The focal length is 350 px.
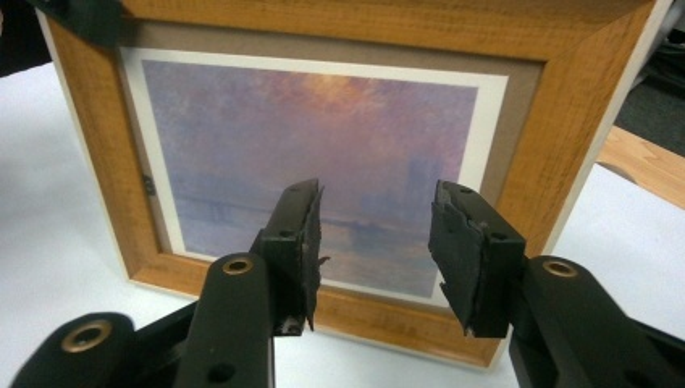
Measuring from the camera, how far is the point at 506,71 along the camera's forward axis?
13.8 centimetres

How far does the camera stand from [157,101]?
6.93 inches

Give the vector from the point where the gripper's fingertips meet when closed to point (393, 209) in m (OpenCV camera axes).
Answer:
(0.017, 0.002, 0.067)

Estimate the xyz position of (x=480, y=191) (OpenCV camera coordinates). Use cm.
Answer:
(6.5, -0.1, 16.4)

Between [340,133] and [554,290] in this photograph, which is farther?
[340,133]

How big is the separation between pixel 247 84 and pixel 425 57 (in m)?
0.080

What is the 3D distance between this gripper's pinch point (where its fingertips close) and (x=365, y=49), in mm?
73

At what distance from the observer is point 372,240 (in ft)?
0.627

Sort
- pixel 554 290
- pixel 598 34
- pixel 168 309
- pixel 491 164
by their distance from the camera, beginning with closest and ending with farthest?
pixel 554 290 → pixel 598 34 → pixel 491 164 → pixel 168 309

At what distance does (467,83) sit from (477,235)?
90 millimetres

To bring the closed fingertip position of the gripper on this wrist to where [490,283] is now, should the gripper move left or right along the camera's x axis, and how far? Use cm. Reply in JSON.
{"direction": "right", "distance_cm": 2.2}

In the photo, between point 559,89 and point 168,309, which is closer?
point 559,89

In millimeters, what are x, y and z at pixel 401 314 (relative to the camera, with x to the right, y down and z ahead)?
(35, 72, 209)

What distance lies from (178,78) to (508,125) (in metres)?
0.152

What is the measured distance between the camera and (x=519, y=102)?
0.142 metres

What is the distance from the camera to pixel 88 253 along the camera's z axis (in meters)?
0.268

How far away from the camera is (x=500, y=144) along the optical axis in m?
0.152

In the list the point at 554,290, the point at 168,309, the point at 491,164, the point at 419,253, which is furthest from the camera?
the point at 168,309

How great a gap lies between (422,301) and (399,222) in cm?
5.6

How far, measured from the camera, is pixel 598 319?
5.4 centimetres

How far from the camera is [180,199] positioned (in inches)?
8.06

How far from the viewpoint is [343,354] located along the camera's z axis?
8.68 inches

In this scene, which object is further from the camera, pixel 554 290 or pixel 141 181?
pixel 141 181

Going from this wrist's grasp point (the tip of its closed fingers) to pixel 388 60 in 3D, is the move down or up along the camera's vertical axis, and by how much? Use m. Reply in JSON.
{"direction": "up", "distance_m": 0.062}

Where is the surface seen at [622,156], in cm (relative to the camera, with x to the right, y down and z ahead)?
(28.5, -3.8, 35.3)

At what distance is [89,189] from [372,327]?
10.69 inches

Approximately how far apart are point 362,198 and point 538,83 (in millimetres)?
91
